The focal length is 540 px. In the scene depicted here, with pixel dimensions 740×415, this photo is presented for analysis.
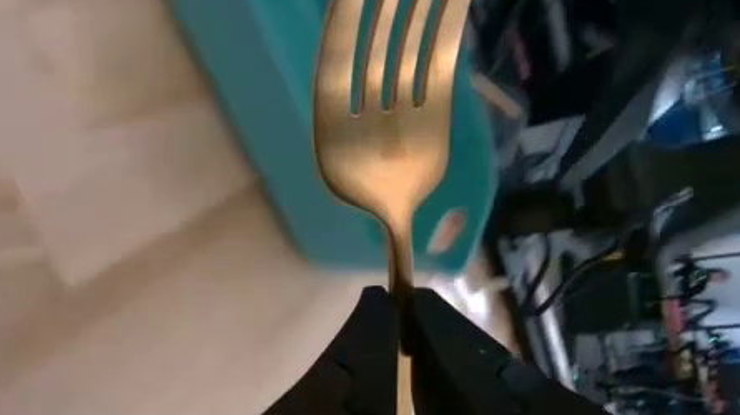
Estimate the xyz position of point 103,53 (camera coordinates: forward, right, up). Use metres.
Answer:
(0.204, -0.103, 0.059)

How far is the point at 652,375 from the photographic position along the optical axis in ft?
13.41

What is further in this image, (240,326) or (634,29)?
(240,326)

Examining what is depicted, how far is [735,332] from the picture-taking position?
3.93 m

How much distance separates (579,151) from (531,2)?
0.33 m

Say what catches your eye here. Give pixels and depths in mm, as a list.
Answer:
- gold fork (399,63): 108 mm
- teal tray (265,88): 235 mm

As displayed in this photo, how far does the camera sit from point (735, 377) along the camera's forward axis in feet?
12.52

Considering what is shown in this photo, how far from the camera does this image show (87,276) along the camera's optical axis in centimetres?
18.1

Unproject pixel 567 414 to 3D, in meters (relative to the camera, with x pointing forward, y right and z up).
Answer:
(0.059, 0.022, -0.023)

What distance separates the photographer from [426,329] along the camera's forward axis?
0.09m

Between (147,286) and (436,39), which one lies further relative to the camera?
(147,286)

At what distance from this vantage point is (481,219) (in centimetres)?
32.4

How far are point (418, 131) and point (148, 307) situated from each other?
14.1cm

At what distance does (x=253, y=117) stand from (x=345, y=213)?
6.2cm

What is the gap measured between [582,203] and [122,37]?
434mm

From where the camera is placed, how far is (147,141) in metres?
0.21

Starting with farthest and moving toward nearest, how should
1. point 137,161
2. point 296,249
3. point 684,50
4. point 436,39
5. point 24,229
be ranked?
point 296,249 → point 137,161 → point 684,50 → point 24,229 → point 436,39

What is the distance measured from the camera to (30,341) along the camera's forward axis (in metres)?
0.16
